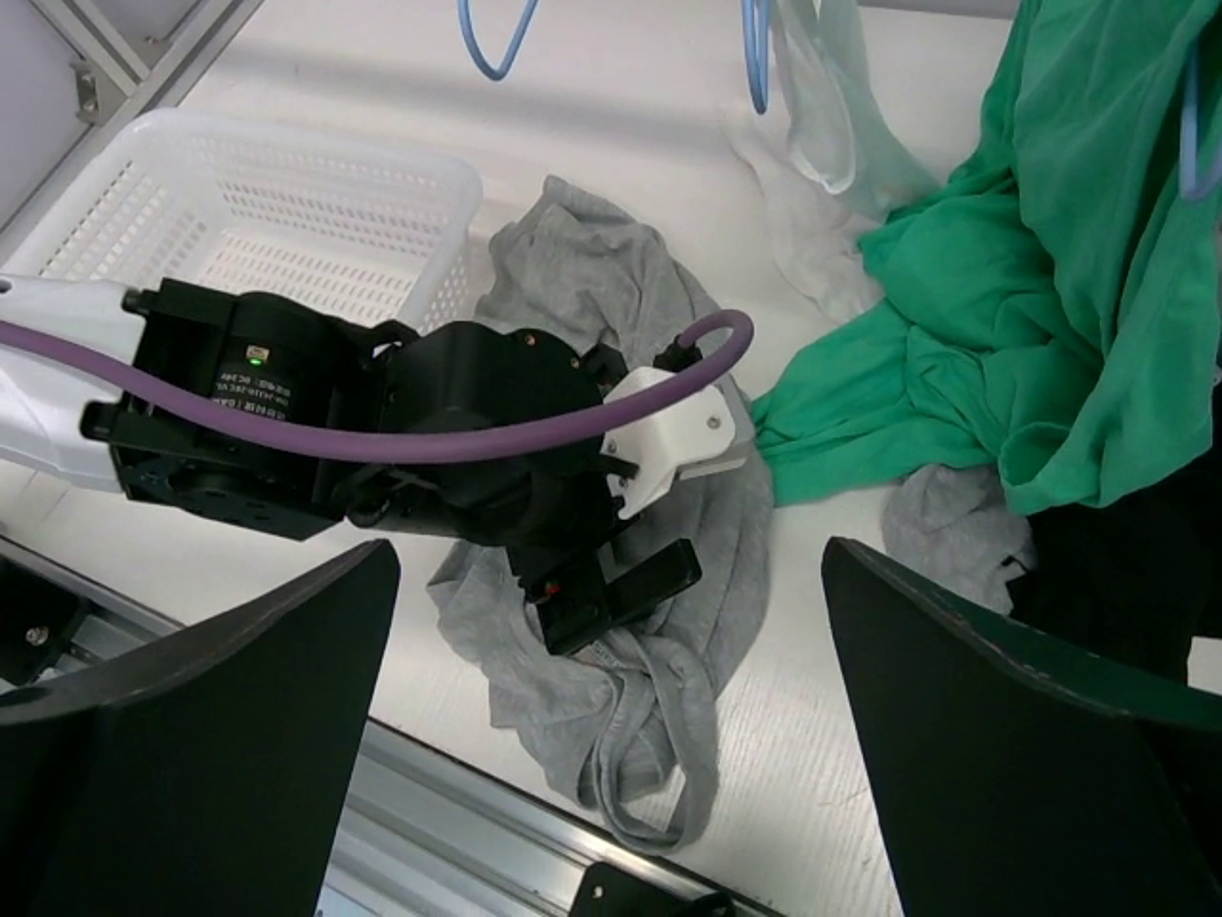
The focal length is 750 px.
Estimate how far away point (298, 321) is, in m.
0.272
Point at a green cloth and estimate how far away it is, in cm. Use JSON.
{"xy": [1037, 342], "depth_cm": 41.0}
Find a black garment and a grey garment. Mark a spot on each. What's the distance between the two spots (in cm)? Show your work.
Black garment: pixel (1127, 581), depth ~ 37.8 cm
Grey garment: pixel (951, 530), depth ~ 44.7 cm
Difference across the image ~ 6.3 cm
Depth difference = 44.7 - 37.8 = 6.9 cm
Straight-line distance = sqrt(difference across the image**2 + depth difference**2) = sqrt(6.3**2 + 6.9**2) = 9.3 cm
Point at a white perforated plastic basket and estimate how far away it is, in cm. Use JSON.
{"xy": [346, 228], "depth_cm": 61.6}
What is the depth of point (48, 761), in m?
0.060
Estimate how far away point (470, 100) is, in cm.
70.5
